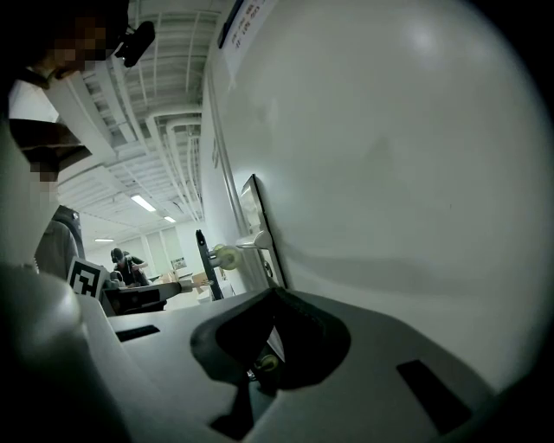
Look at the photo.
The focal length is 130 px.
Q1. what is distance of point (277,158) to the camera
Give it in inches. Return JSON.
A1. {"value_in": 7.0}

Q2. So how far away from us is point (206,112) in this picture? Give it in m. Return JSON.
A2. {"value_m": 0.609}

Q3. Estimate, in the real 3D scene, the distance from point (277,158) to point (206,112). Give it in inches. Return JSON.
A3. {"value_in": 34.0}

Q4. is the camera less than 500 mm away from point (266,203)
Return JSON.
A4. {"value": true}

